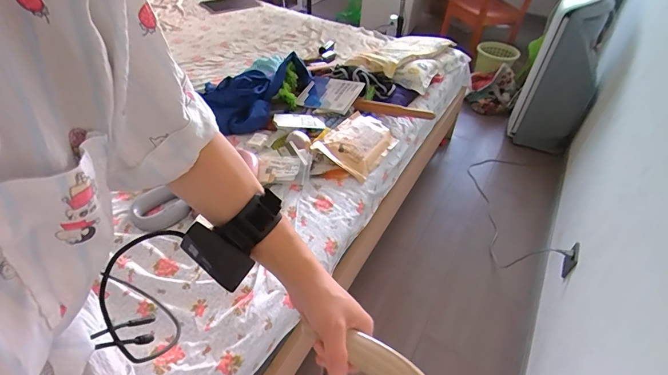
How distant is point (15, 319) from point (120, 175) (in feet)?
0.427

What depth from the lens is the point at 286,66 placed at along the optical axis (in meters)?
1.286

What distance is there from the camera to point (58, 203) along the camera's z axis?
23.8cm

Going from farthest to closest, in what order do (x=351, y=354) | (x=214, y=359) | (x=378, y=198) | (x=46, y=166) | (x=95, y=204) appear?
(x=378, y=198), (x=214, y=359), (x=351, y=354), (x=95, y=204), (x=46, y=166)

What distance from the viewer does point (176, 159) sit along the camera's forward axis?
343mm

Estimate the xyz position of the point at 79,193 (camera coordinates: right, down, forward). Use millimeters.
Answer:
(-162, 4, 246)

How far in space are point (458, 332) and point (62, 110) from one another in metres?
1.331

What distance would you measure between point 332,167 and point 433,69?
0.719 m

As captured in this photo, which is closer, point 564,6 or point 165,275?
point 165,275

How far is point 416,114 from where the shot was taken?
1311mm

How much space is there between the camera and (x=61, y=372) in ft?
0.981

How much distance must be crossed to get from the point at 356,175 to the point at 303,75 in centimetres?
48.9

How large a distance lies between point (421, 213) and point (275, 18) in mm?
1191

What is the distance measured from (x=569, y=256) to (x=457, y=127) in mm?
1227

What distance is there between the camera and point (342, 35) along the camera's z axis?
184.6cm

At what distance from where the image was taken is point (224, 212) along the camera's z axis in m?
0.380

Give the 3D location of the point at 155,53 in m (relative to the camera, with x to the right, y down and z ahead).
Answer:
(-0.135, -0.101, 0.293)

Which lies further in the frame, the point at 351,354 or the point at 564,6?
the point at 564,6

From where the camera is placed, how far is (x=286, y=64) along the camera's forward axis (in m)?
1.280

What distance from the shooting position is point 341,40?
1794mm

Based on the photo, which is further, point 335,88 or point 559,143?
point 559,143

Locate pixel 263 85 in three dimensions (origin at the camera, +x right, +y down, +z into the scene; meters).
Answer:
(-0.224, -0.324, 1.227)

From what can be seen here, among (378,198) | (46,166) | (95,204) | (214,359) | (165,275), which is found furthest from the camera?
(378,198)
